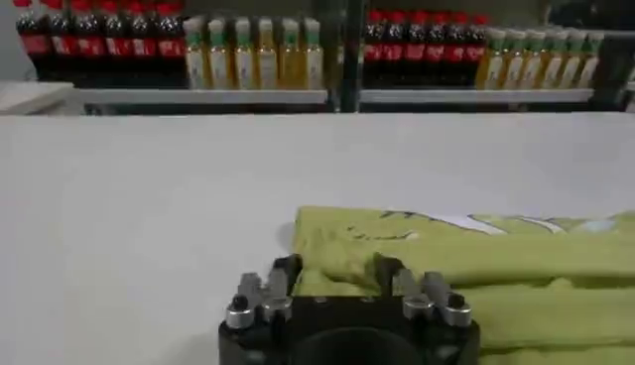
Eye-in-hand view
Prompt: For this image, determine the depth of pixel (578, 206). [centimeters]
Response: 32.9

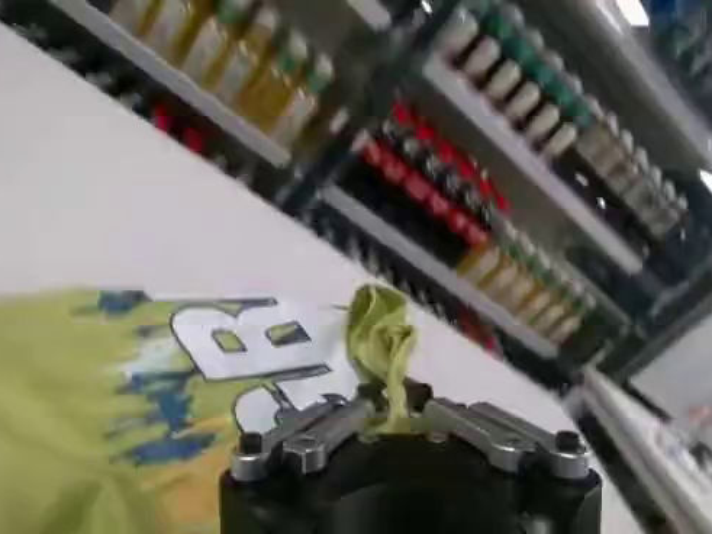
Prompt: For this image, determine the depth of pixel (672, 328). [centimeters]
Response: 242.6

